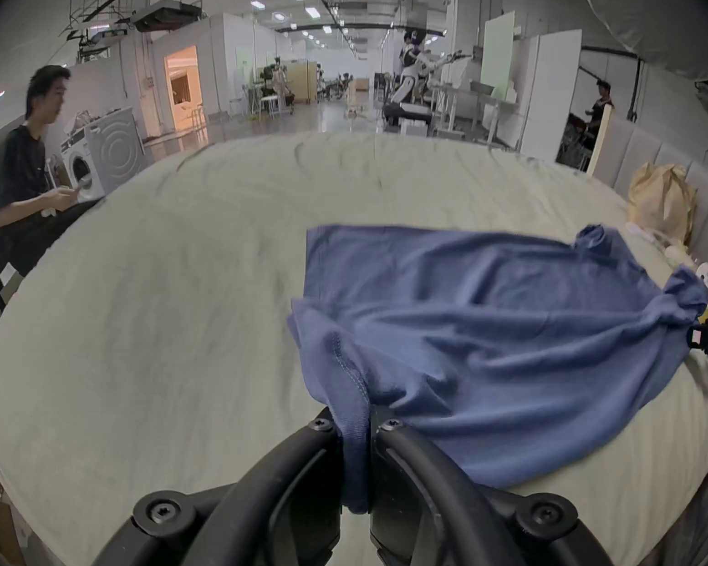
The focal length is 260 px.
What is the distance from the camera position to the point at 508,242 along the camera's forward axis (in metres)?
0.322

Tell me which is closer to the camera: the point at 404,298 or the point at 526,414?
the point at 526,414

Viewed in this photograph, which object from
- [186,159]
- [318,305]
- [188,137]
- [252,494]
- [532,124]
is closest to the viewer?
[252,494]

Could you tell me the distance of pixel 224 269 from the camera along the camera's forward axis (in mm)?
281

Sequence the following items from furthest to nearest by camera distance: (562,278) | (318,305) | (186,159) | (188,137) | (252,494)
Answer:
(188,137)
(186,159)
(562,278)
(318,305)
(252,494)

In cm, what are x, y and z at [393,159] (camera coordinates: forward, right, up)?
(58.6, 9.6, 30.3)

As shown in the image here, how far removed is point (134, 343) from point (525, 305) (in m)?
0.418

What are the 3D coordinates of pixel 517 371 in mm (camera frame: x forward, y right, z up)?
(176, 133, -71)

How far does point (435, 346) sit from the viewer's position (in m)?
0.192

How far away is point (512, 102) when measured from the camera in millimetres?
2545

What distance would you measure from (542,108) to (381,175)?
3210mm

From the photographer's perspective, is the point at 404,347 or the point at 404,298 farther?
the point at 404,298

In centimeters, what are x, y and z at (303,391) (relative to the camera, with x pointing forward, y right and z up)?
(17.9, -3.7, -8.1)

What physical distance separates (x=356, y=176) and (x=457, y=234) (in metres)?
0.254

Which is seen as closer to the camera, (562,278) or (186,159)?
(562,278)

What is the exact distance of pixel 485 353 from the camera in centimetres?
19.2

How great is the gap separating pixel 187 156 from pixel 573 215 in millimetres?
1174

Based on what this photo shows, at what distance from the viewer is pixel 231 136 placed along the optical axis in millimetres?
3503

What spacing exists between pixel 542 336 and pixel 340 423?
0.728 ft

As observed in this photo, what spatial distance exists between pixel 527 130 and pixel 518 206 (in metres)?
3.330

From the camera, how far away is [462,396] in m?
0.165

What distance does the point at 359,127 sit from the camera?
11.196 ft

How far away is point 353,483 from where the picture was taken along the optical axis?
7.9 centimetres
